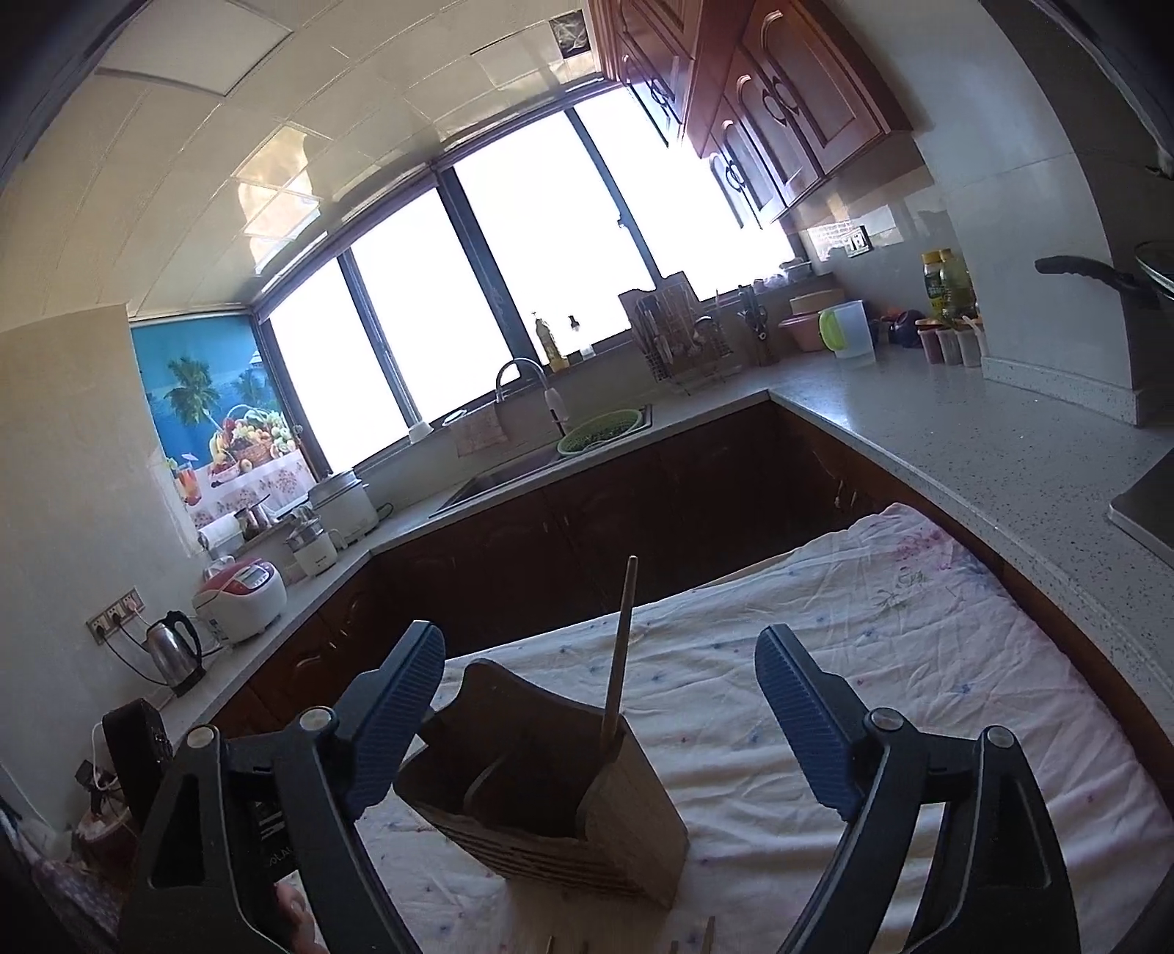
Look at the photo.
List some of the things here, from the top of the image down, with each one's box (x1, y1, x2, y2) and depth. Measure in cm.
clear plastic pitcher: [820, 300, 875, 366]; 93.7 cm
green colander: [557, 409, 642, 457]; 151.6 cm
red and white rice cooker: [192, 560, 287, 644]; 97.1 cm
knife block: [395, 660, 688, 909]; 22.1 cm

